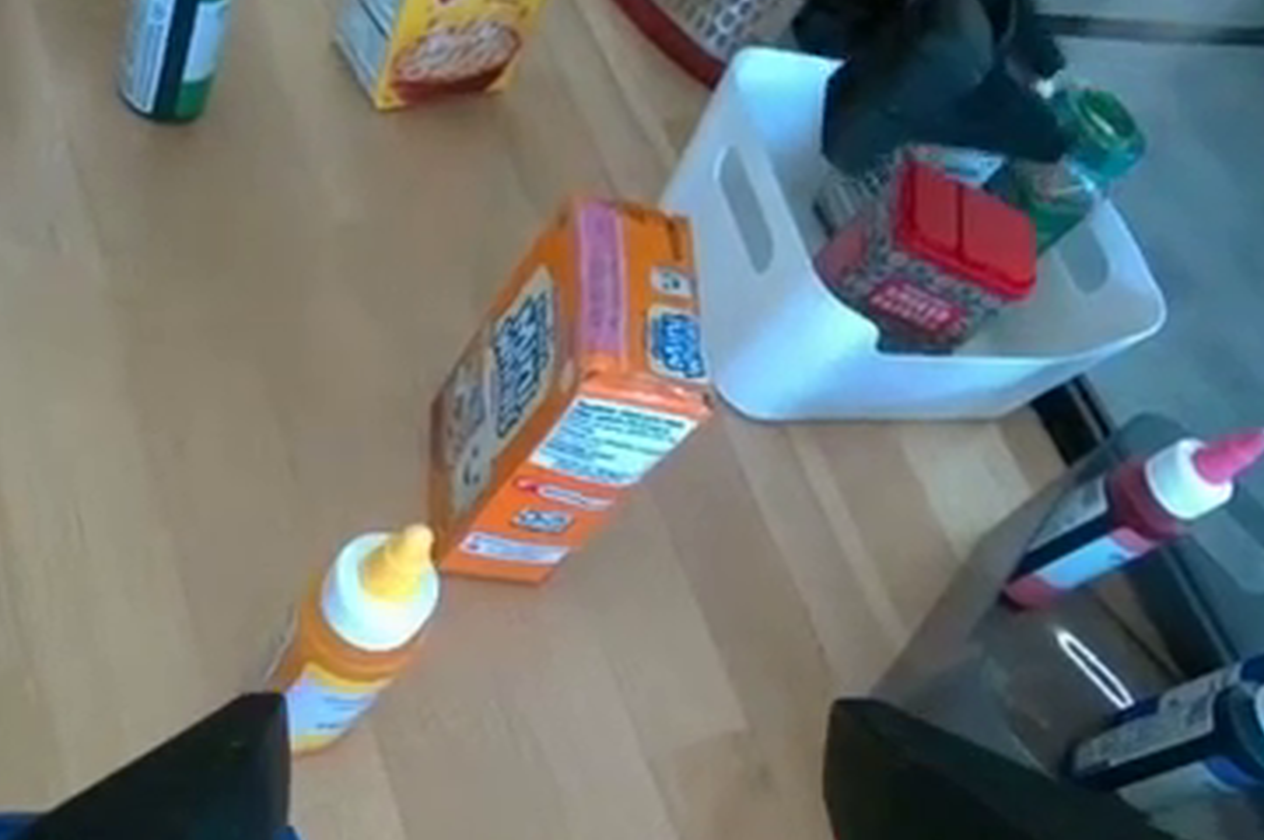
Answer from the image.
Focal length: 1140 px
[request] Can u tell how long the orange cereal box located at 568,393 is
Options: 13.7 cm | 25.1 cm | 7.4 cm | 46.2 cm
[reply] 13.7 cm
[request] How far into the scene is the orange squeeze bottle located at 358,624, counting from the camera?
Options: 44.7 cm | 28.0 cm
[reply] 28.0 cm
